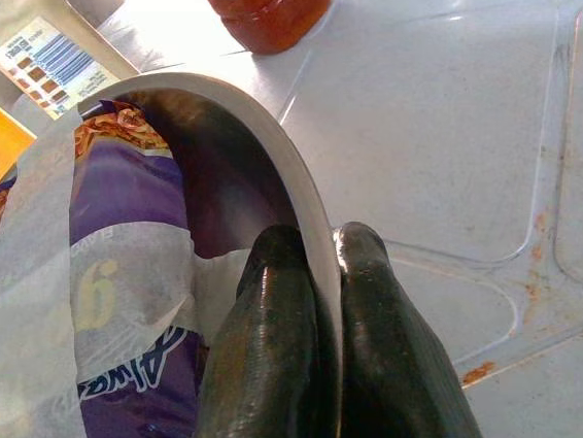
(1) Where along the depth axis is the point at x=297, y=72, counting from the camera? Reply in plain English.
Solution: The camera is separated from the point at x=297, y=72 by 218 mm.
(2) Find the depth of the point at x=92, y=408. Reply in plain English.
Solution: The range from the camera to the point at x=92, y=408 is 80 mm.
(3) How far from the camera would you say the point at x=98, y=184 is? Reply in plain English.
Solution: The estimated depth of the point at x=98, y=184 from the camera is 108 mm.
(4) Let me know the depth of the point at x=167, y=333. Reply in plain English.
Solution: The point at x=167, y=333 sits 85 mm from the camera.
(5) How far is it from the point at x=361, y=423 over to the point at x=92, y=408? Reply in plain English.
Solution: The point at x=361, y=423 and the point at x=92, y=408 are 54 mm apart.
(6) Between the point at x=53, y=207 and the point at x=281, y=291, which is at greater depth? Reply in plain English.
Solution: Given the point at x=53, y=207 and the point at x=281, y=291, the farther one from the lens is the point at x=53, y=207.
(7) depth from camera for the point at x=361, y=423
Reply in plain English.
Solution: The depth of the point at x=361, y=423 is 59 mm.
